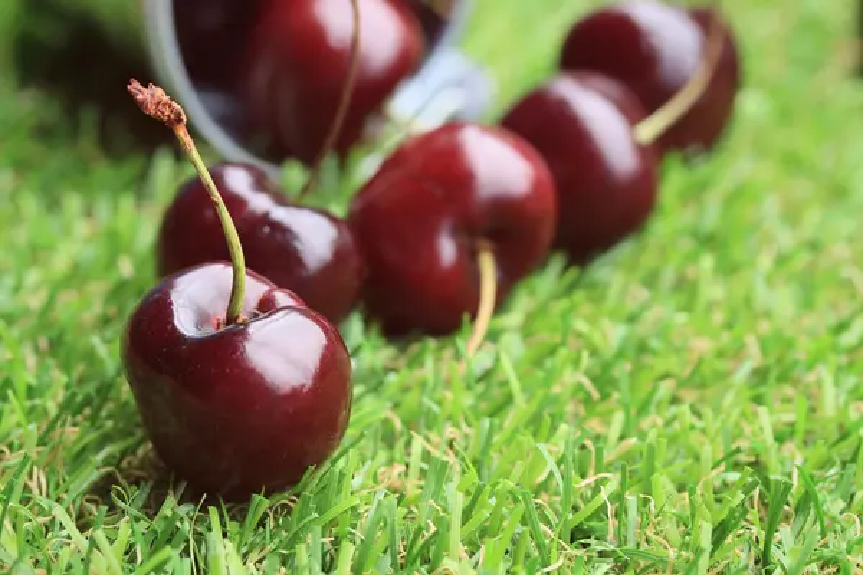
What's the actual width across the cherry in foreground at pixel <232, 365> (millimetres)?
22 mm.
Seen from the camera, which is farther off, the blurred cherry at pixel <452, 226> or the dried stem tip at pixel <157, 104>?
The blurred cherry.
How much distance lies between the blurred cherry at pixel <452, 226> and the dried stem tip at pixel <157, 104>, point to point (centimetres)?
6.0 cm.
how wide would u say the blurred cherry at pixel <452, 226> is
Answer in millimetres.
24 mm.
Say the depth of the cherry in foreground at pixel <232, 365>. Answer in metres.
0.176 m.
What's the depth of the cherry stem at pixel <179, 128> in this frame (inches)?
7.0 in.
